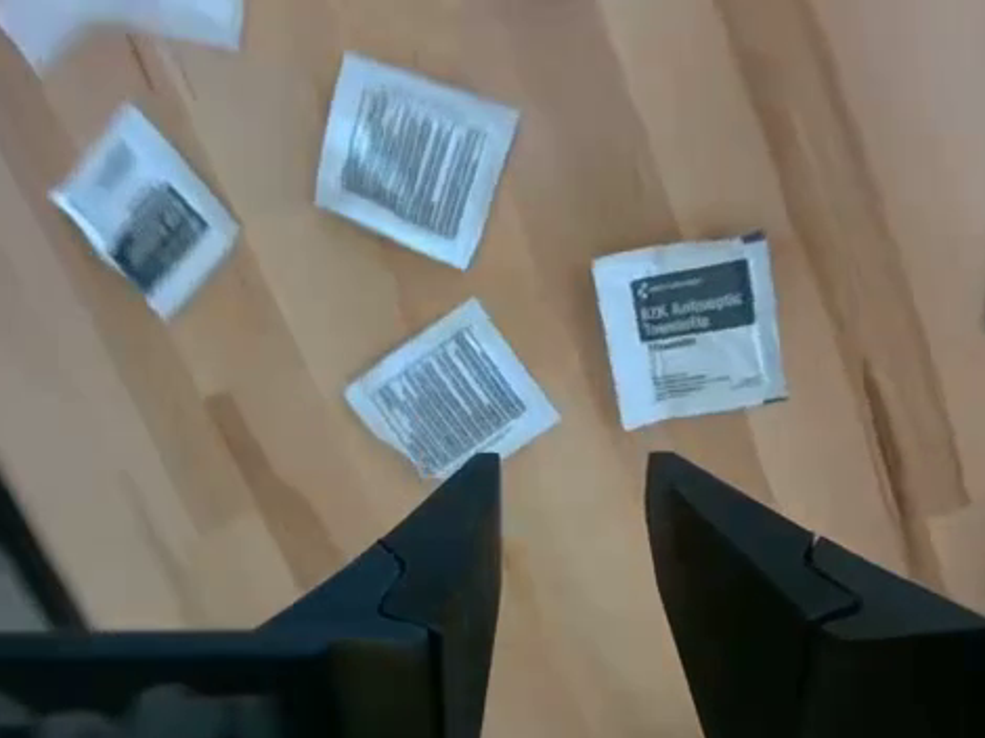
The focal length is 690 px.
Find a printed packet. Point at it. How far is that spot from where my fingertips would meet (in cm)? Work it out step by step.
Where the fingertips would meet: at (591, 489), depth ≈ 10.9 cm
Printed packet: at (690, 332), depth ≈ 21.6 cm
Ahead = object depth - fingertip depth = 21.6 - 10.9 = 10.7 cm
Right of the fingertips ≈ 4.2 cm
Down from the fingertips ≈ -3.1 cm
Total distance = √(ahead² + right² + down²) = √(10.7² + 4.2² + (-3.1)²) = 11.9 cm
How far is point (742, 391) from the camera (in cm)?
21.9
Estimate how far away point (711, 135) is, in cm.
20.1
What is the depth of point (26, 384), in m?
0.256
